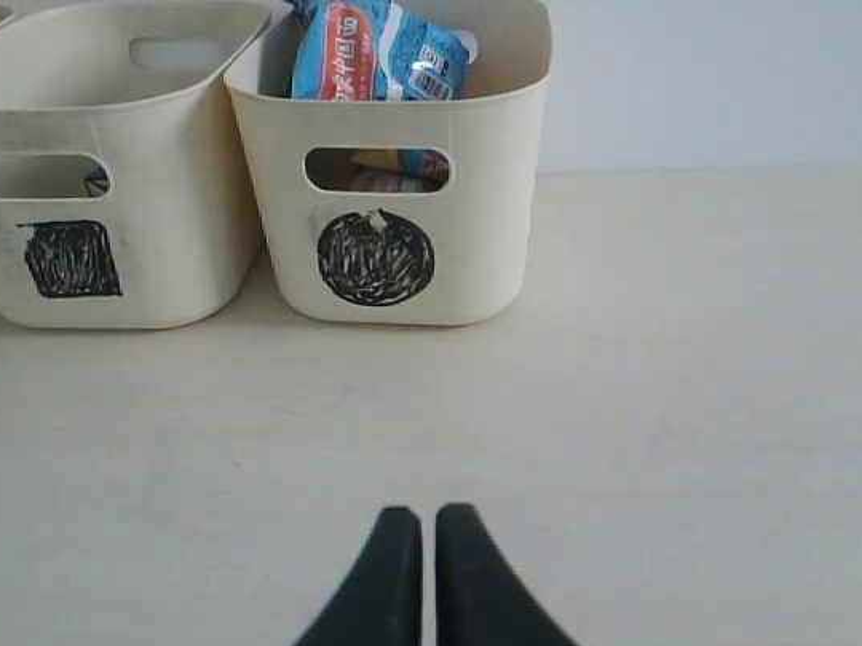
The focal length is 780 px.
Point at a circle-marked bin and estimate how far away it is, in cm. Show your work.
Pixel: (438, 259)
Edge pixels: (249, 162), (535, 162)
Size in pixels = 535 - 249 = 286 px
Physical size ≈ 15.5 cm
Distance from the camera = focal length * physical size / size in pixels = 780 * 15.5 / 286 = 42.3 cm
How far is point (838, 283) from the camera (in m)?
0.511
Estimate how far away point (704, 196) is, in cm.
62.0
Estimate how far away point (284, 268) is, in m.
0.472
